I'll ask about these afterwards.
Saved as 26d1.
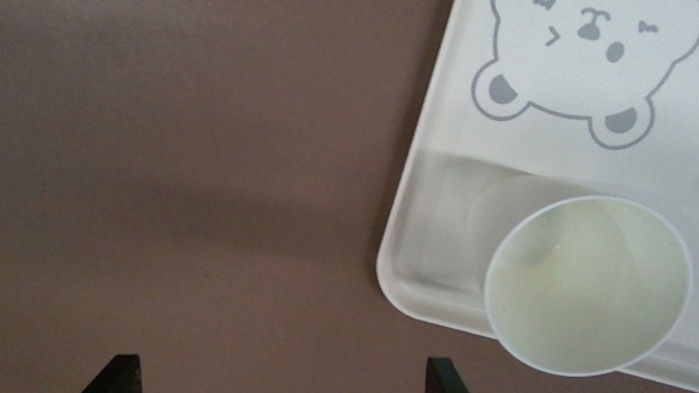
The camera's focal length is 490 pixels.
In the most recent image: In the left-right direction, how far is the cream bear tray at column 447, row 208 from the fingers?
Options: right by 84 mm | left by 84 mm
right by 84 mm
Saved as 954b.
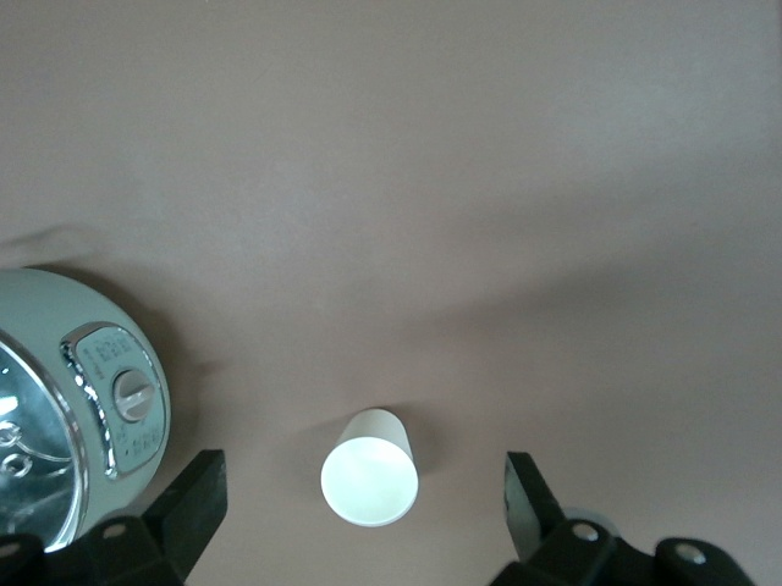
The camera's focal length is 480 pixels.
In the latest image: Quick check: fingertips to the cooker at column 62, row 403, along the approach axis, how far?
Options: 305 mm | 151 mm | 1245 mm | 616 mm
151 mm
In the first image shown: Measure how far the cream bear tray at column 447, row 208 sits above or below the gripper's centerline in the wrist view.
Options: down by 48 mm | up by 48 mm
up by 48 mm
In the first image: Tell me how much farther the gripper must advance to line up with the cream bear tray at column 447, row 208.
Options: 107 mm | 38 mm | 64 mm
107 mm
